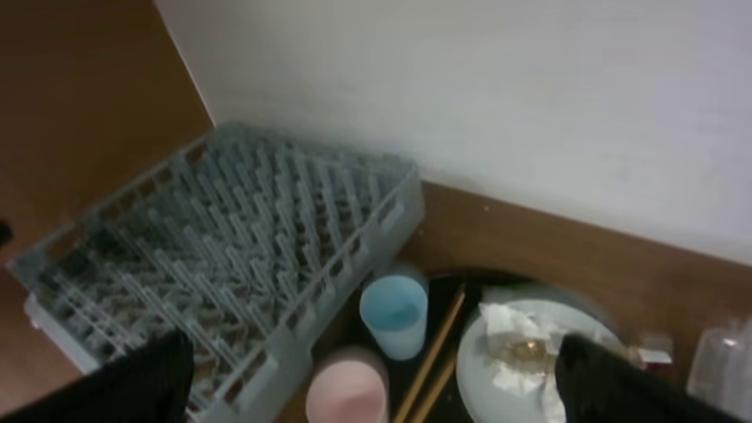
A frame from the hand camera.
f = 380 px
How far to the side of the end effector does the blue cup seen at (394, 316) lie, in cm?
From here, 2.3 centimeters right.

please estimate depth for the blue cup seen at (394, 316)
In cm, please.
It's 44.7 centimeters away.

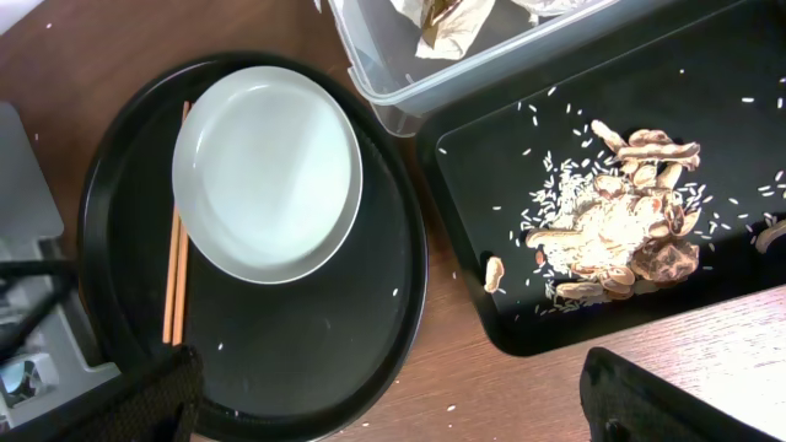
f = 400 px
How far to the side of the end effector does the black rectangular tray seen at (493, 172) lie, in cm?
From here, 8.1 centimeters right.

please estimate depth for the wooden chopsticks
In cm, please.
It's 39.7 centimeters away.

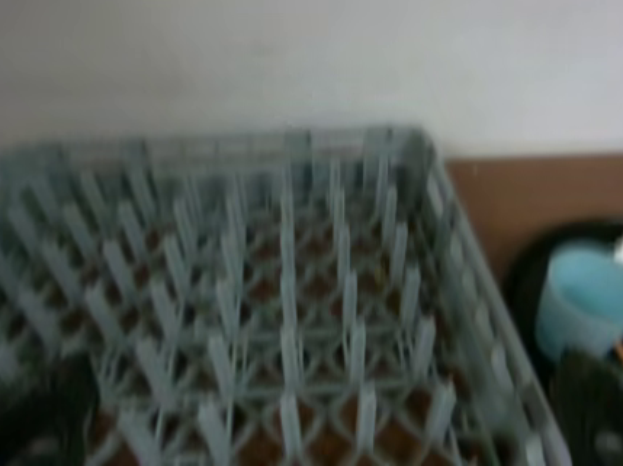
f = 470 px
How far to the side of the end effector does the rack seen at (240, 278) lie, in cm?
From here, 9.2 centimeters left.

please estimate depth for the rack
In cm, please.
It's 48.4 centimeters away.

